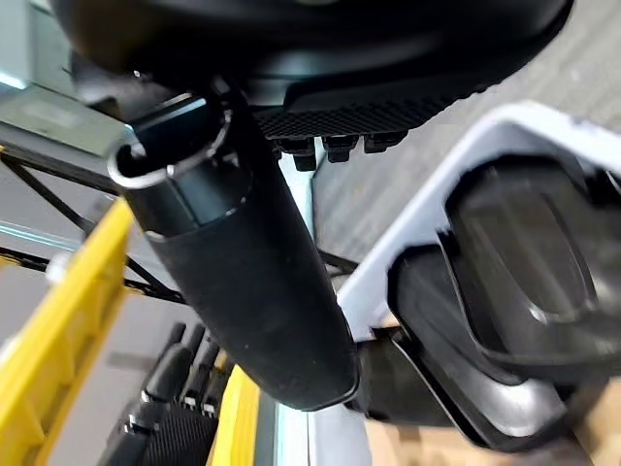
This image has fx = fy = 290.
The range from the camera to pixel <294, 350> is 7cm.
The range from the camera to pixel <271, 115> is 6cm.
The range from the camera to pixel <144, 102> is 5cm.
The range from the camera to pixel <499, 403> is 27cm.
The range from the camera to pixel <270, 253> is 6cm.
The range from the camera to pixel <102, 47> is 4cm.
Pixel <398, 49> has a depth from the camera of 5cm.
